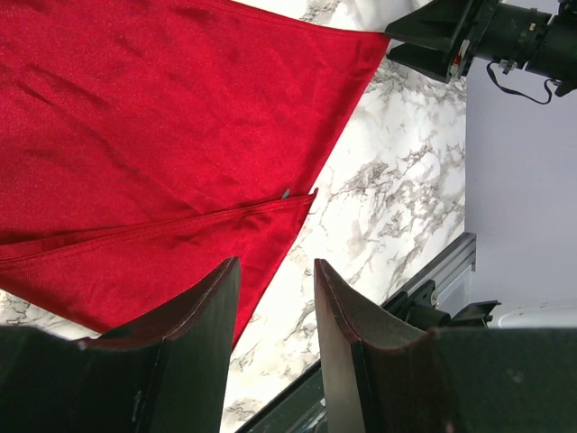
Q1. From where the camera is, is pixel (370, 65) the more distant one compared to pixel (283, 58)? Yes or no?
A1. Yes.

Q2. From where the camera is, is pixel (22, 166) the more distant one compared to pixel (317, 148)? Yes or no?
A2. No.

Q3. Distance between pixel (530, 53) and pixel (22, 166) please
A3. Around 0.467 m.

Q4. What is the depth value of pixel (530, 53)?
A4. Around 0.370 m.

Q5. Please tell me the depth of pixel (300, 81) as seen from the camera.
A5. Around 0.358 m.

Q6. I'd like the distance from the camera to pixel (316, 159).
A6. Around 0.383 m.

